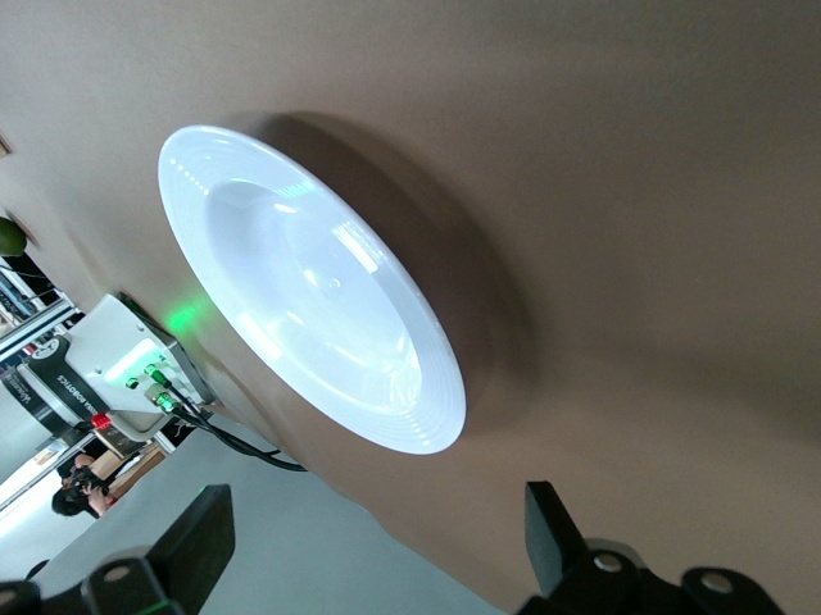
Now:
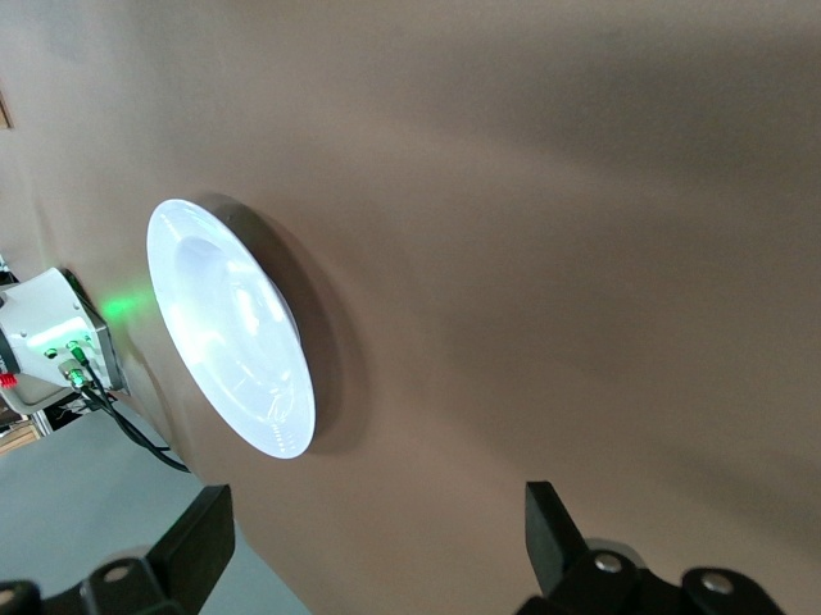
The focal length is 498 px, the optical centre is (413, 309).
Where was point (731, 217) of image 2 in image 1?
out of view
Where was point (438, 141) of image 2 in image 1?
out of view
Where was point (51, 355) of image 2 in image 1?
[133, 385]
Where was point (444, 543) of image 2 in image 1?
[698, 528]
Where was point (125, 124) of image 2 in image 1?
[97, 77]
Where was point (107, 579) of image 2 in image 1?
on the gripper
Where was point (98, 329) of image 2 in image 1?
[169, 346]
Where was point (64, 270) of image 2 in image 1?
[118, 294]
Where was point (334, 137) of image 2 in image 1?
out of view
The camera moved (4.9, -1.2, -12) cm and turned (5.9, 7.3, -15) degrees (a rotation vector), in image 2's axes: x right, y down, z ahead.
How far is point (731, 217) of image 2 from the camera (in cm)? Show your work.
In image 1: out of view, so can't triangulate
Depth: about 15.9 cm
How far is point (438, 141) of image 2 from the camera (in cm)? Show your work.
In image 1: out of view, so can't triangulate
Depth: about 22.3 cm
